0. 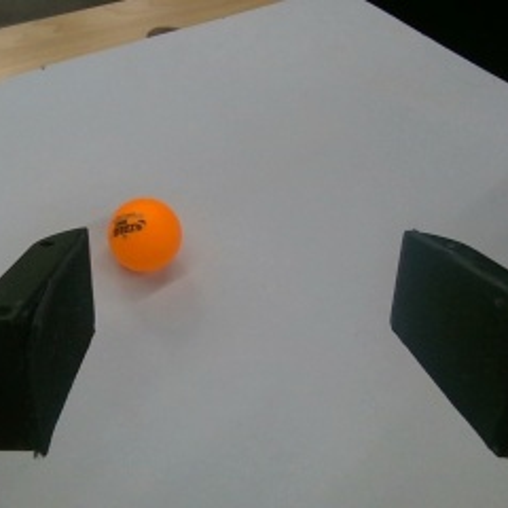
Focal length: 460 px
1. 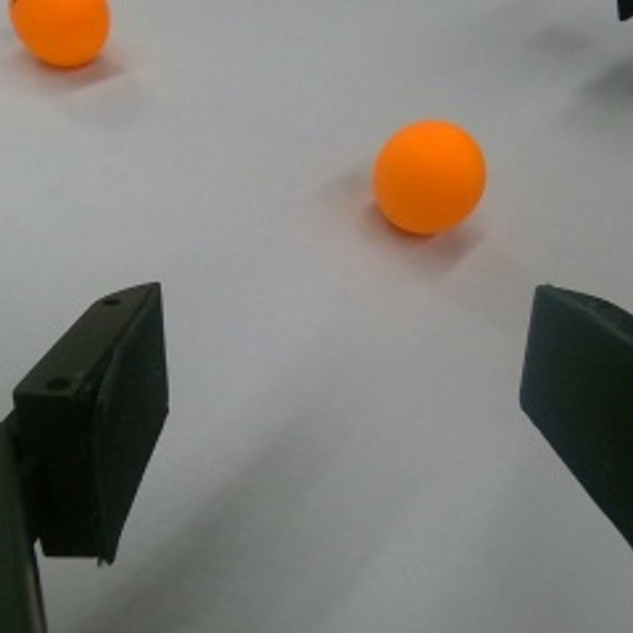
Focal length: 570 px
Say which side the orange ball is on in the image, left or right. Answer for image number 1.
right
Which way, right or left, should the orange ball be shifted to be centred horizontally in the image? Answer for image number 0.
right
